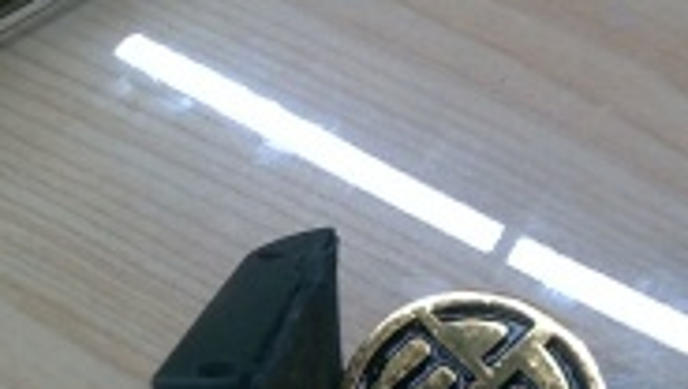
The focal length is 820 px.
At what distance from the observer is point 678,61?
0.498 ft

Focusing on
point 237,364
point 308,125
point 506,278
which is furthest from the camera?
point 308,125

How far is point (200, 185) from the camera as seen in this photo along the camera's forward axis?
152 millimetres

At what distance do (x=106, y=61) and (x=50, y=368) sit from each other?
0.062 meters

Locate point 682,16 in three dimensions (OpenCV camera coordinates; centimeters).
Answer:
(6.8, -3.6, 15.7)

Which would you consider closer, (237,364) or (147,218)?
(237,364)

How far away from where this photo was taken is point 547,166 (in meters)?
0.144

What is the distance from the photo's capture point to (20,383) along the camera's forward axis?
0.451ft

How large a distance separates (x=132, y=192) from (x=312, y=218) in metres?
0.033

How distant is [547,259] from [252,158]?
0.057 meters

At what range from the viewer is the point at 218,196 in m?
0.150

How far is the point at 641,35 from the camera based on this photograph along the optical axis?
0.156 m

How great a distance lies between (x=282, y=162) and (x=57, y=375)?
5.1cm

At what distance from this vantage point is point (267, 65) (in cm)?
16.4

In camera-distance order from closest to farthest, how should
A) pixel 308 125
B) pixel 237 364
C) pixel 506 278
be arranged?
pixel 237 364
pixel 506 278
pixel 308 125

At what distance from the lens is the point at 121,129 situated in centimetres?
16.0

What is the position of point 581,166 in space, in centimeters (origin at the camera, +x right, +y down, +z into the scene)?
(4.3, -0.5, 14.3)

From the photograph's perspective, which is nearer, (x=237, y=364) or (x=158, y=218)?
(x=237, y=364)

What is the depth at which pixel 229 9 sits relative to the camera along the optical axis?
0.566ft

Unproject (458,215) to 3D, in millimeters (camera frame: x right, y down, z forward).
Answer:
(20, 4, 142)

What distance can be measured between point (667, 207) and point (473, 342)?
0.054 meters

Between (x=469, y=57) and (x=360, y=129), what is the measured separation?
1.03 inches

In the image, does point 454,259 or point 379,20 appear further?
point 379,20
